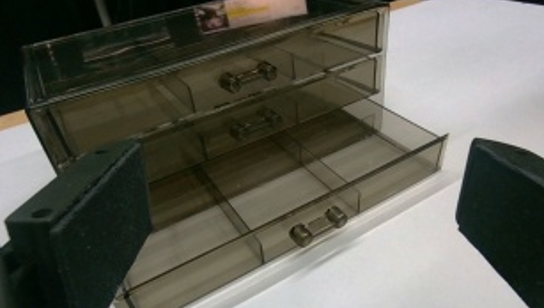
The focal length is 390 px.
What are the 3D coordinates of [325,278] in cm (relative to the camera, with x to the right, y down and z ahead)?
(3.1, 7.2, 21.7)

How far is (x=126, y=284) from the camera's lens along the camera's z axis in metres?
0.22

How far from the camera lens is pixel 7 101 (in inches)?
71.40

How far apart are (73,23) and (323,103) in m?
1.86

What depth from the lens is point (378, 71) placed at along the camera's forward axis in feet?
0.99

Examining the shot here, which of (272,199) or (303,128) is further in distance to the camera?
(303,128)

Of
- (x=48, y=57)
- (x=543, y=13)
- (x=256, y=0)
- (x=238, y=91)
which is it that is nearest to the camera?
(x=238, y=91)

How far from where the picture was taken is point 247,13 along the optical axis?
0.34 m

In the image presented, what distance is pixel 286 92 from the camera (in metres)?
0.27

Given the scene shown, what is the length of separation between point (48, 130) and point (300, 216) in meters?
0.14

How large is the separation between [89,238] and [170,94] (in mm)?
170

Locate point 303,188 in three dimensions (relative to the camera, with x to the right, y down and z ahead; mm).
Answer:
(24, 26, 285)

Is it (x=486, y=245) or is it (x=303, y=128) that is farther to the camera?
(x=303, y=128)

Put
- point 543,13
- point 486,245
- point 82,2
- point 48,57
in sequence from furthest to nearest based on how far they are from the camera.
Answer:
point 82,2 → point 543,13 → point 48,57 → point 486,245

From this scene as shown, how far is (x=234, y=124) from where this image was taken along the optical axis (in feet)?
0.84

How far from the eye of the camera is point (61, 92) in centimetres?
21.0

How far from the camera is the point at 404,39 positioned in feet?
1.74

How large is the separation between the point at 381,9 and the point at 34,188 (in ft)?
1.05

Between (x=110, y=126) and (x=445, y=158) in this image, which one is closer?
(x=110, y=126)

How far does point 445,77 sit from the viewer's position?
420 mm

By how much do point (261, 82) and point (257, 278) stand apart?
12.5 cm

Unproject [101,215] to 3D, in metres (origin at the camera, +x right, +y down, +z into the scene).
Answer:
(-0.033, 0.012, 0.075)

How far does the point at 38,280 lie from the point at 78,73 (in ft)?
0.69
